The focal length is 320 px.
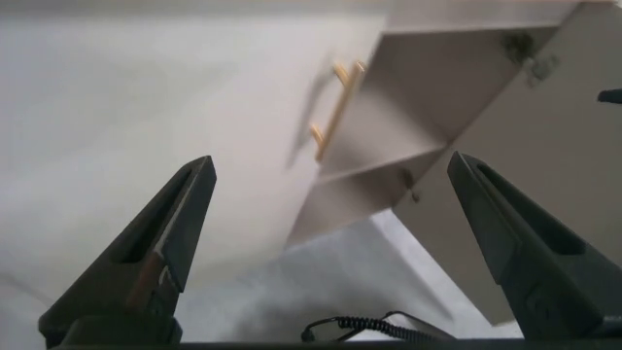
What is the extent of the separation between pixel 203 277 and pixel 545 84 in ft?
2.384

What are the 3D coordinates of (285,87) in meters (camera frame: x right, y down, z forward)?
(-0.024, -0.090, 0.308)

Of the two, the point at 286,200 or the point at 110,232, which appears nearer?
the point at 110,232

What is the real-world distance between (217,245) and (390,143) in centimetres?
39.2

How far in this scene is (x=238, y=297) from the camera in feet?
2.672

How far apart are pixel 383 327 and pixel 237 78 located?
1.810 feet

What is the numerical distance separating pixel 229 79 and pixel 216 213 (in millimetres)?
237

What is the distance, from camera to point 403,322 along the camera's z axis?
0.645 m

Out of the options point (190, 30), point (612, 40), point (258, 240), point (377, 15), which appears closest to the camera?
point (190, 30)

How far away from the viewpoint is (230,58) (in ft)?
0.823

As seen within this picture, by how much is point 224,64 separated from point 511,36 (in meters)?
0.530

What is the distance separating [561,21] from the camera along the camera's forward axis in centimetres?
47.6

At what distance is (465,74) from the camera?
25.06 inches

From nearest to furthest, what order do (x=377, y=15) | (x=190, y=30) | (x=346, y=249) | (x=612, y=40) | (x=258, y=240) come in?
(x=190, y=30)
(x=377, y=15)
(x=612, y=40)
(x=258, y=240)
(x=346, y=249)

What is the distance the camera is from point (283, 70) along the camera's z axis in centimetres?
28.8

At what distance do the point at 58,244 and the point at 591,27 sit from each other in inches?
29.09

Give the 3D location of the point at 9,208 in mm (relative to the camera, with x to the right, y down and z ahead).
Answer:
(-259, 25, 270)

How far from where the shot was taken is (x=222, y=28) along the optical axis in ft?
0.743

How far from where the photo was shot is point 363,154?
2.014 feet

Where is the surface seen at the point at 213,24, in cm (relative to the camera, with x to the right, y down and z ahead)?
(-6.8, -10.8, 22.0)

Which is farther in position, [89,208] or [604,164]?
[604,164]

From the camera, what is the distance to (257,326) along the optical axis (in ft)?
2.591

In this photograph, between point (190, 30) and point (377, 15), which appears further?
point (377, 15)
